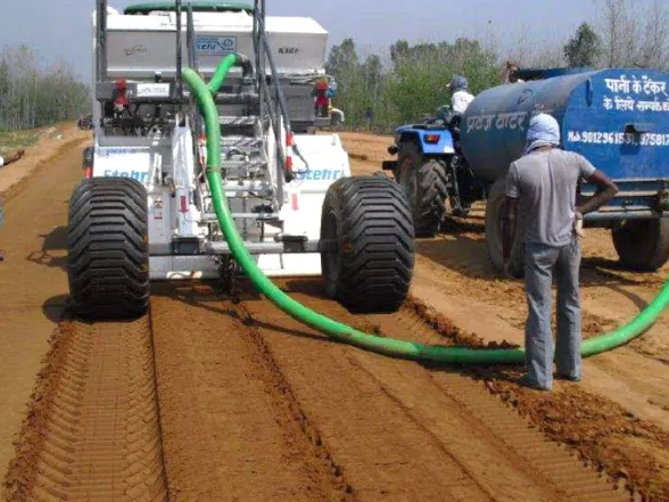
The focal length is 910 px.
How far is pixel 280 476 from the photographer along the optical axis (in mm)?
4470

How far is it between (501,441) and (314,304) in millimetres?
3354

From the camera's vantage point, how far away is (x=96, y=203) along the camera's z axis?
24.0 feet

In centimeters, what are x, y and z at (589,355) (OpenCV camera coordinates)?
(190, 78, 679)

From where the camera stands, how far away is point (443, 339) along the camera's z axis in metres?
7.23

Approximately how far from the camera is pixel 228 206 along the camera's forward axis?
7.71 m

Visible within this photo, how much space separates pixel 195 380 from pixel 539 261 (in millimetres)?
2404

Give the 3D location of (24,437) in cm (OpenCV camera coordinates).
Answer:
(-171, 103, 503)

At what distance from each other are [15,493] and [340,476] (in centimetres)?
154

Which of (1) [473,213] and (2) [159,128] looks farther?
(1) [473,213]

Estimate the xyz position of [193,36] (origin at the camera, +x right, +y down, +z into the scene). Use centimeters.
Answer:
(-144, -219, 926)

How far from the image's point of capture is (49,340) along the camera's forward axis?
7092 mm

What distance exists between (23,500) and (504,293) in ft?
19.8

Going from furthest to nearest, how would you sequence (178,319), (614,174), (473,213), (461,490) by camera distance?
(473,213), (614,174), (178,319), (461,490)

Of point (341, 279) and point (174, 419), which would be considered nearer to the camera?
point (174, 419)

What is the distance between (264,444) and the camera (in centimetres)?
488

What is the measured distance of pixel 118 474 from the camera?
4.58 metres

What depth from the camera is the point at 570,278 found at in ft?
20.1

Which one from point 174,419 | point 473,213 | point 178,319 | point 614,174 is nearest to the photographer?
point 174,419

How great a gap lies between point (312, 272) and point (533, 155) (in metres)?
3.26

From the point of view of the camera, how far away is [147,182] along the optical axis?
28.9 feet

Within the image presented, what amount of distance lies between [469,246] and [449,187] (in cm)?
90

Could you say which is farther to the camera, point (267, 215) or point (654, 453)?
point (267, 215)
